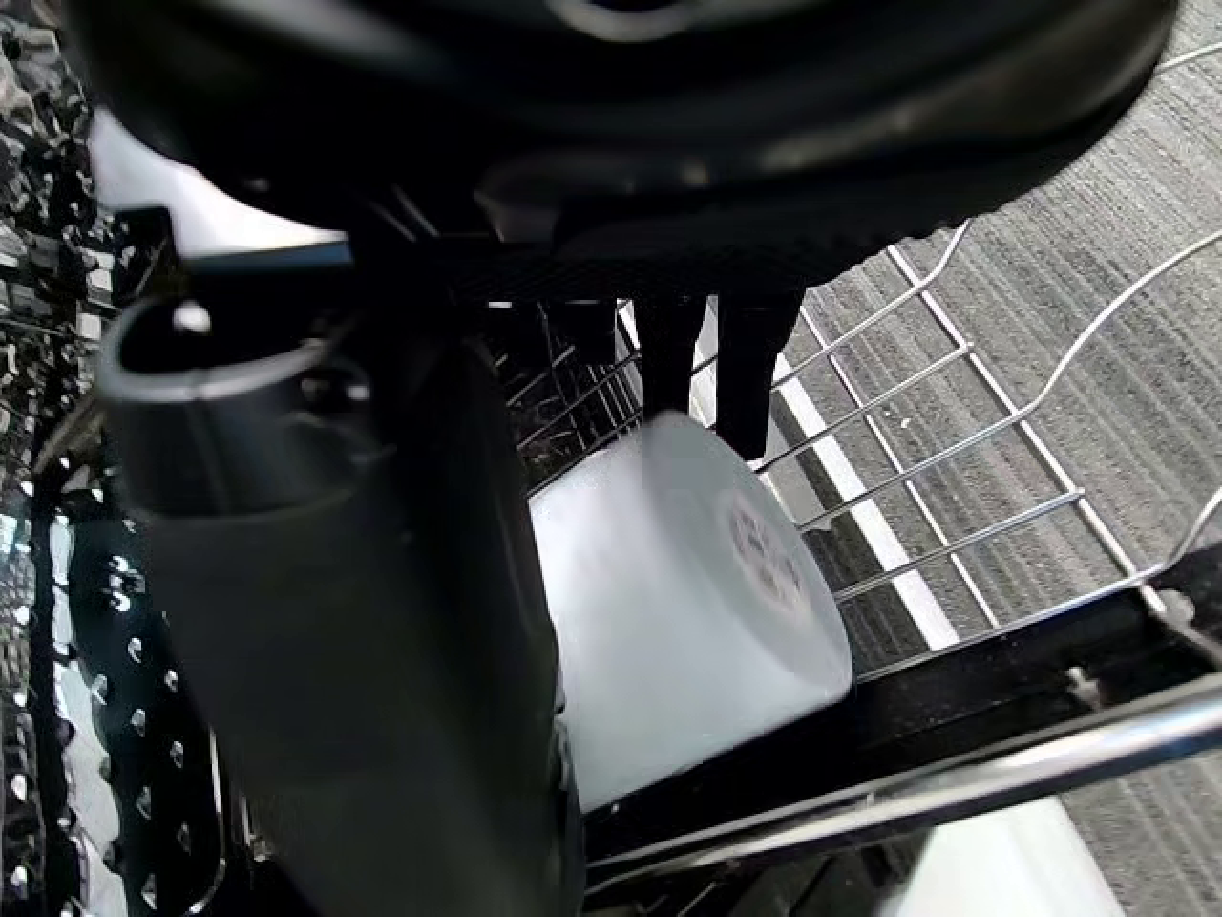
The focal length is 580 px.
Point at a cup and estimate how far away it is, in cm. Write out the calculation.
Position in the image: (671, 595)
Endpoints: (595, 453), (729, 749)
Span in the image = sqrt((729 - 595)^2 + (749 - 453)^2) = 325 px
Physical span ≈ 5.4 cm
Distance from the camera = focal length * physical span / span in the image = 580 * 5.4 / 325 = 9.6 cm
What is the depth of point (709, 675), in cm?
9.1
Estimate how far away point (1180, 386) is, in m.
0.451
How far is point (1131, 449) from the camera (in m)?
0.463
